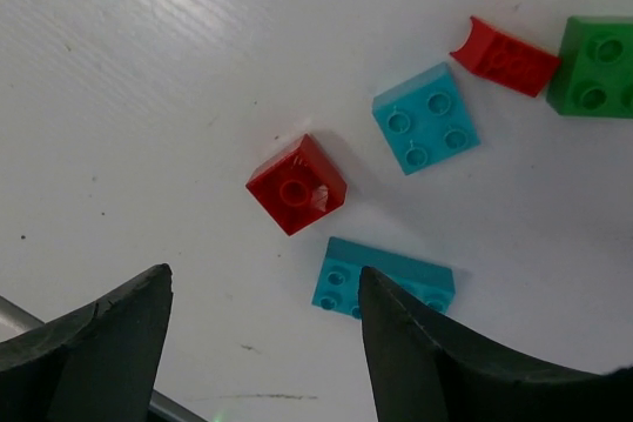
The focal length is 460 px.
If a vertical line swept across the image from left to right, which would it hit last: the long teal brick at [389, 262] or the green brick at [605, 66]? the green brick
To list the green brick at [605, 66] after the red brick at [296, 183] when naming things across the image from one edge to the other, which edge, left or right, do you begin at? left
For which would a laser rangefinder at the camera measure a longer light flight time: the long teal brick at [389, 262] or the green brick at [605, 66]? the long teal brick
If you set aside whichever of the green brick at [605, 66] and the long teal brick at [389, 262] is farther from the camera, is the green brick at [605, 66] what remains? yes
